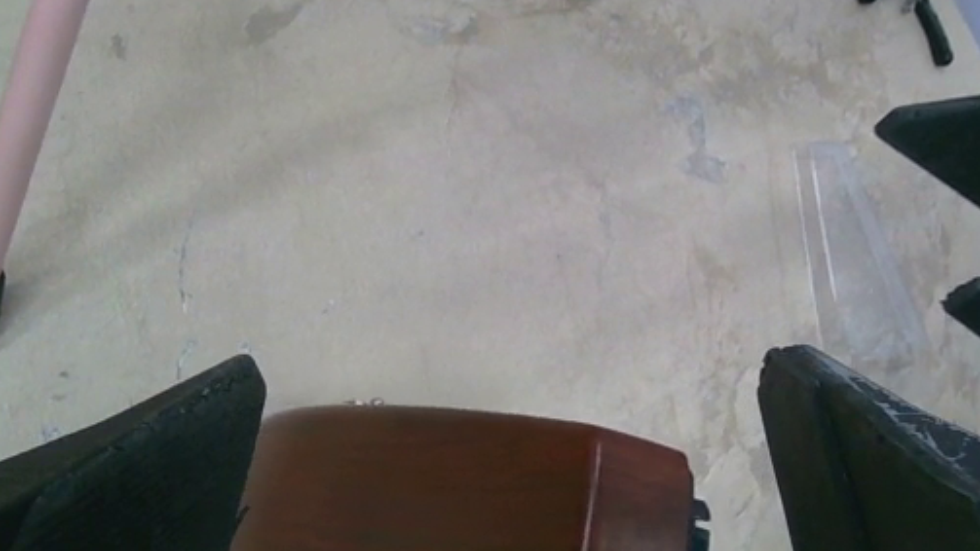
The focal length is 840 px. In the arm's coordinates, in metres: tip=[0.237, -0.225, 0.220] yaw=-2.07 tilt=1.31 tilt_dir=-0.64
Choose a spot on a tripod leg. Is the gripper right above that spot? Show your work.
Tripod leg: pixel (51, 22)
Spot straight below the gripper: (408, 429)
Gap right in the picture ≈ -0.100 m
Gap up in the picture ≈ 0.108 m
Picture right, in the arm's axes = (cos(yaw), sin(yaw)) = (cos(-2.07), sin(-2.07)) = (-0.479, -0.878)
Picture up, in the arm's axes = (-sin(yaw), cos(yaw)) = (0.878, -0.479)
Move = gap right × picture right + gap up × picture up = -0.100 × (-0.479, -0.878) + 0.108 × (0.878, -0.479) = (0.143, 0.036) m
Target = tip + move = (0.237, -0.225) + (0.143, 0.036) = (0.380, -0.189) m
Distance to move = √(0.143² + 0.036²) = 0.147 m
Lined up (within 0.02 m)? 0.147 ≥ 0.02, so no
